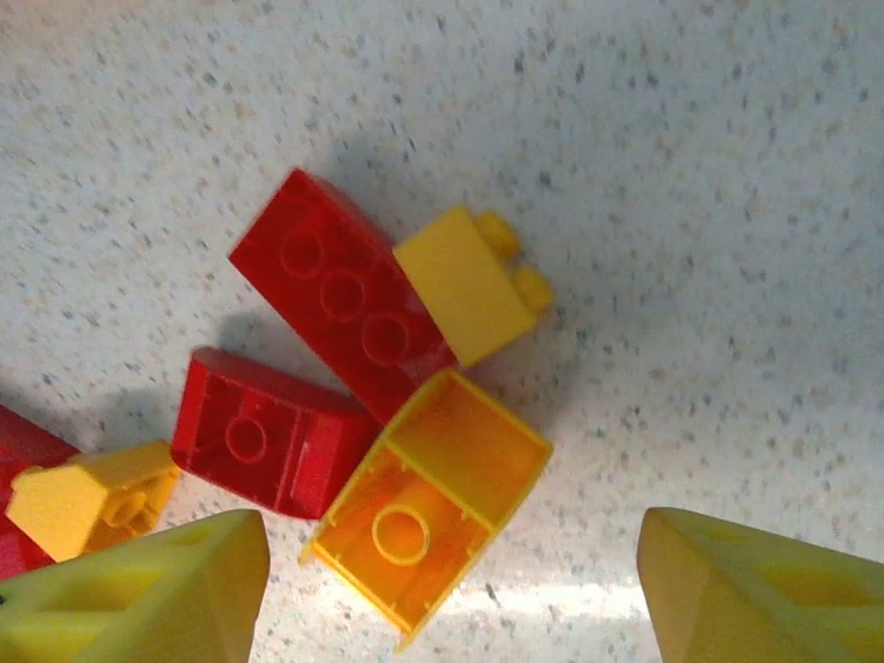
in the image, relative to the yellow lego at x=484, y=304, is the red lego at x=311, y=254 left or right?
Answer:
left
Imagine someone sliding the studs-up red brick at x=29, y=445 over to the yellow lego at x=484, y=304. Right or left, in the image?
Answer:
right
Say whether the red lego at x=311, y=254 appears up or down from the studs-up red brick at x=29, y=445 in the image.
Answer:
up
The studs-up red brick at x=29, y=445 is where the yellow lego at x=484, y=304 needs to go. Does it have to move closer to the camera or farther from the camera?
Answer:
farther
